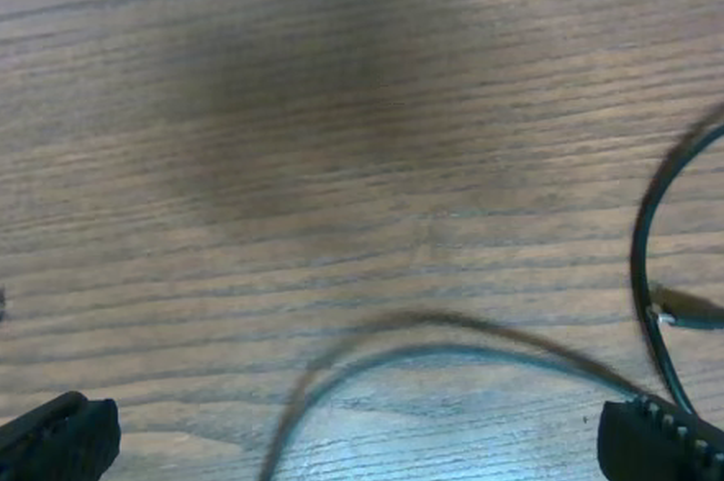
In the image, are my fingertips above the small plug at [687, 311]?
No.
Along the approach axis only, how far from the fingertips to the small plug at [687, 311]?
0.109 meters.
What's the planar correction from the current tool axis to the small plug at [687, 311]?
0.133 meters right, 0.049 meters down.
